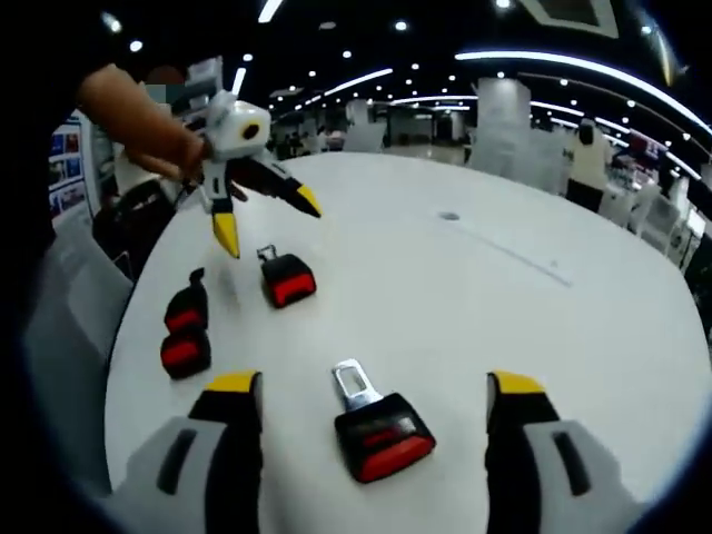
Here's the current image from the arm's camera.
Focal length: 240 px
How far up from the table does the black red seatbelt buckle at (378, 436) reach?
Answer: 0.030 metres
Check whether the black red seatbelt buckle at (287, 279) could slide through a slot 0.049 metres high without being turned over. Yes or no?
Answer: Yes
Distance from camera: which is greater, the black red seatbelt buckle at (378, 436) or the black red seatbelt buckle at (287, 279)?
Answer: The black red seatbelt buckle at (287, 279)
